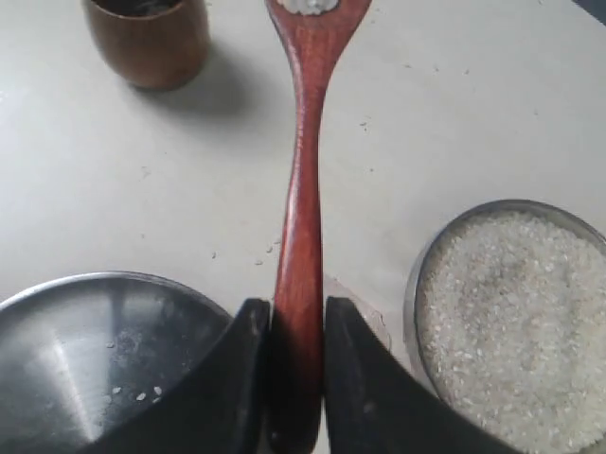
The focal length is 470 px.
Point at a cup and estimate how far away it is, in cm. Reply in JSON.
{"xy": [152, 42], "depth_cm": 27.2}
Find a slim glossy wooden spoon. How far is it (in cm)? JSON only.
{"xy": [314, 40], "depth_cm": 13.7}
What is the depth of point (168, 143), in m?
0.321
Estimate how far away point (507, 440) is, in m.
0.237
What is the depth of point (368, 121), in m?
0.351
